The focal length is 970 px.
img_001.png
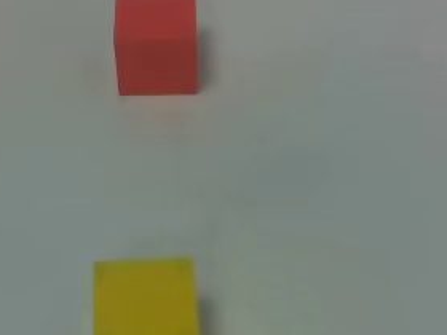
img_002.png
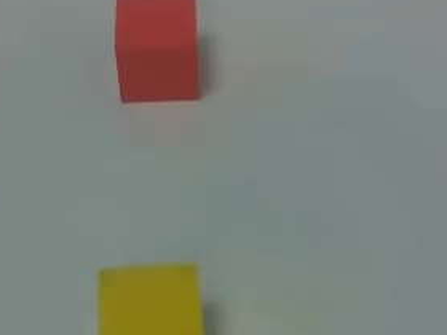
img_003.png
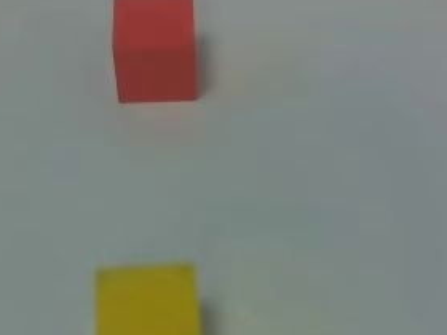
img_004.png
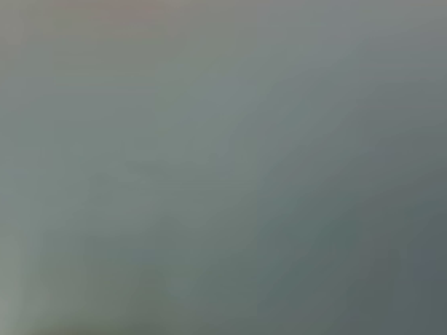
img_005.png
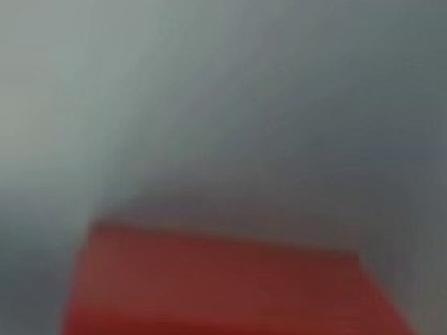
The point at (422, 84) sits 14.2 cm from the camera.
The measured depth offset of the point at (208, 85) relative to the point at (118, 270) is 2.3 cm.
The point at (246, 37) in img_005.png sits 13.9 cm from the camera.
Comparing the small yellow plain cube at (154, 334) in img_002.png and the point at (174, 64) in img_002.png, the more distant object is the point at (174, 64) in img_002.png.
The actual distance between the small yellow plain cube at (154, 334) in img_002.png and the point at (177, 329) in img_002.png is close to 0.9 cm.
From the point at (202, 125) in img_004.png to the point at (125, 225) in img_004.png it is 4.1 cm.
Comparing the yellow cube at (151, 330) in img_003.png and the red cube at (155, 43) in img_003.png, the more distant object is the red cube.
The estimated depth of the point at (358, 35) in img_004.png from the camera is 32.7 cm.
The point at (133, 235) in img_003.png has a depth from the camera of 44.6 cm.
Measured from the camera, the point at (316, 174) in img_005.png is 14.2 cm away.
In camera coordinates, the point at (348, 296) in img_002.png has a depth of 42.4 cm.
